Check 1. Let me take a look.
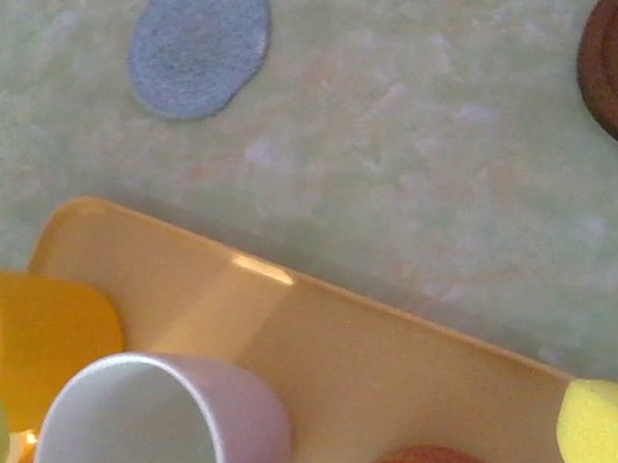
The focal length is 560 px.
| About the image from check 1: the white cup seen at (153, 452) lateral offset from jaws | 6 cm left |
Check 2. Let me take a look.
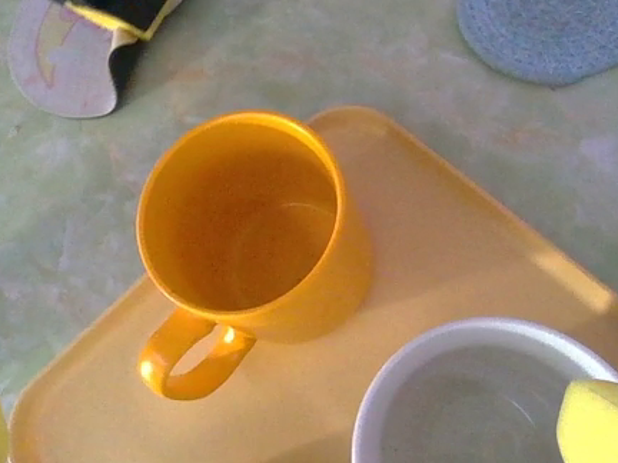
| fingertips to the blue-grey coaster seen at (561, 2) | 30 cm |
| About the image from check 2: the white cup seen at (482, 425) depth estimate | 24 cm |
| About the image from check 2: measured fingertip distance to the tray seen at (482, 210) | 21 cm |
